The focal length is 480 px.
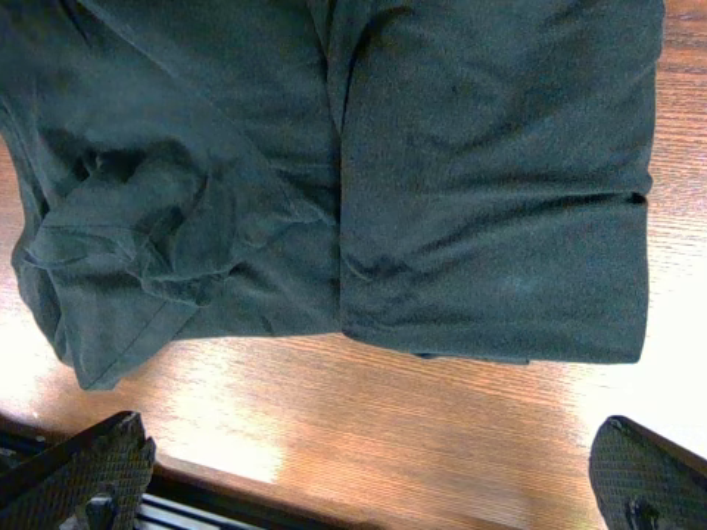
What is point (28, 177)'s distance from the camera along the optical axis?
327 mm

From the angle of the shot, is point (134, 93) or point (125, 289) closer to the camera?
point (134, 93)

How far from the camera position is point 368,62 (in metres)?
0.217

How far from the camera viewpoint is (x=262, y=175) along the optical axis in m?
0.261

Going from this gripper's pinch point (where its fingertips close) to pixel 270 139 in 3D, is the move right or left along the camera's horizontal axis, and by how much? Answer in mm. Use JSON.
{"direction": "left", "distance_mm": 47}

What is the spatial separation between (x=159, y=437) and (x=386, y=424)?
7.77 inches

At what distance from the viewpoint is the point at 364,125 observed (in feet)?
0.738

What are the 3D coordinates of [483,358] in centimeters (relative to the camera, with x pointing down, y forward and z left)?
(4.6, 23.5, -6.5)

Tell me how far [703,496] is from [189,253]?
0.268 meters

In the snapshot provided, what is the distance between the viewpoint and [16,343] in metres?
0.408

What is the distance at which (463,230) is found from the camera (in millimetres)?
221

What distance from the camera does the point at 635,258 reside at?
201 mm

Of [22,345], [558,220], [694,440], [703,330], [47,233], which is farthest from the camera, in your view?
[22,345]

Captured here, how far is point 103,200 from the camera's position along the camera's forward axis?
0.298m

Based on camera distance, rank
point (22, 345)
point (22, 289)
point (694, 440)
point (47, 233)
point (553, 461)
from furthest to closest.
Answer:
point (22, 345) → point (22, 289) → point (47, 233) → point (553, 461) → point (694, 440)

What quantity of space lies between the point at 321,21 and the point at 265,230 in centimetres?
11.2

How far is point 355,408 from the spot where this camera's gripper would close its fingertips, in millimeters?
230

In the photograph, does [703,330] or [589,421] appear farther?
[589,421]

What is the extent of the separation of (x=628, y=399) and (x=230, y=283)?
0.239 m

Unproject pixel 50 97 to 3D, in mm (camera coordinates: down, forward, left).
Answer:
(-102, 295, 184)

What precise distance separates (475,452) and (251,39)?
10.71 inches

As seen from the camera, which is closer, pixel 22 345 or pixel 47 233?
pixel 47 233

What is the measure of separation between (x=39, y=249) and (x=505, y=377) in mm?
307

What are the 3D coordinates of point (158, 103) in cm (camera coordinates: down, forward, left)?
(-9.1, 27.3, 11.0)

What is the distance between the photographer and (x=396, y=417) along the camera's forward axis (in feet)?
1.011

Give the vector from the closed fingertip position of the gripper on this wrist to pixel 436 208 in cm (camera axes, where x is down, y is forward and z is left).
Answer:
(-6.1, 12.8, -3.6)

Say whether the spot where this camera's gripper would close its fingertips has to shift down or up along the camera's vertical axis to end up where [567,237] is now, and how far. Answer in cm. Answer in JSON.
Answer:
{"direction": "up", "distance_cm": 4.7}
